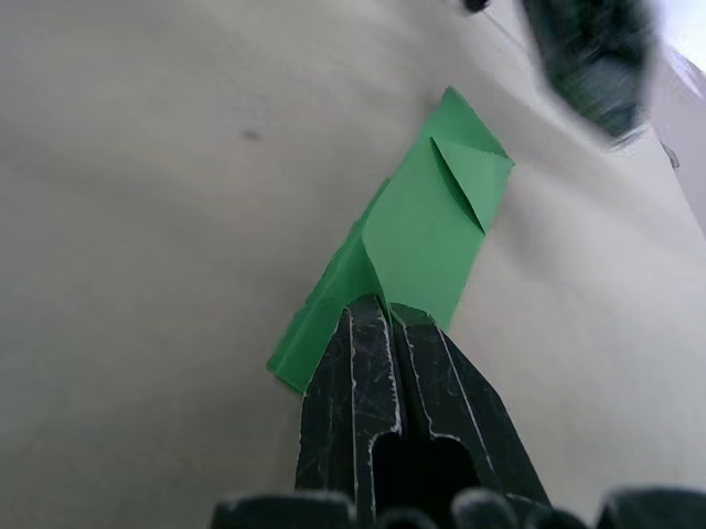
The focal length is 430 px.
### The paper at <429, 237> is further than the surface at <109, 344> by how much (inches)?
Roughly 2 inches.

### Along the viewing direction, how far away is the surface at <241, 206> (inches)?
Maybe 4 inches.

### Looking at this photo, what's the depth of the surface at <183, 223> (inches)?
It's roughly 3 inches from the lens.

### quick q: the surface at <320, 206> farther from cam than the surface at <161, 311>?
yes

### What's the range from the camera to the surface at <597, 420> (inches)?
Approximately 5 inches.

